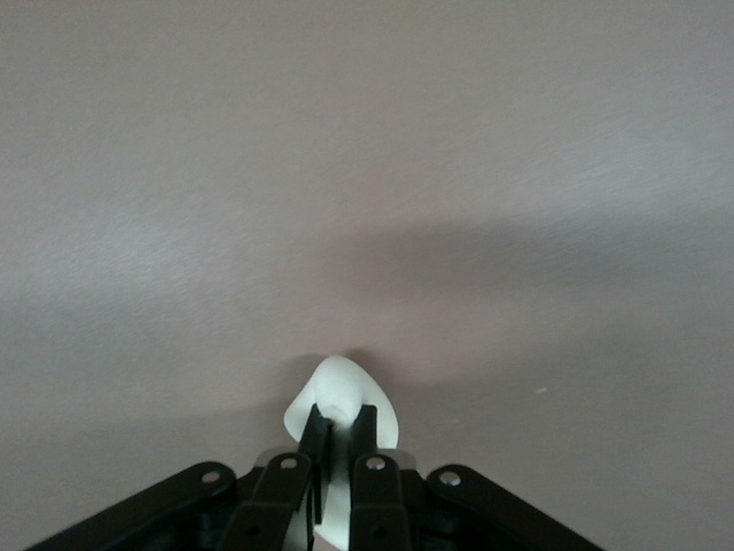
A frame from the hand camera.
### Work out how far the bun @ (340, 389) is from the camera's viewpoint. Give it in centimetres. Answer in JSON.
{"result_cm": 15.5}

### Find the depth of the spot at pixel (241, 449). Give it in centimetres. Answer in JSON.
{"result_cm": 18.7}

### Guess how far the spot at pixel (131, 158) is from the lens. Give it in centimetres. Answer in JSON.
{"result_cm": 17.9}

### the depth at the spot at pixel (289, 206)? Give it in centimetres. Answer in JSON.
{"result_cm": 18.2}

### Estimate the true distance between the spot at pixel (131, 158) and the spot at pixel (241, 449). Give it in centimetres. Answer in JSON.
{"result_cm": 12.8}

### How far away does the spot at pixel (669, 470) sit from the point where this was shot? Give it in centimetres. Answer in JSON.
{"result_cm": 19.3}

### Where along the depth axis is the spot at pixel (500, 134), counting from the camera? Give it in centimetres. Answer in JSON.
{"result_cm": 18.3}

### How much distance separates the camera from the spot at pixel (20, 467)? Give it in centimetres. Answer in JSON.
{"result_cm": 18.5}

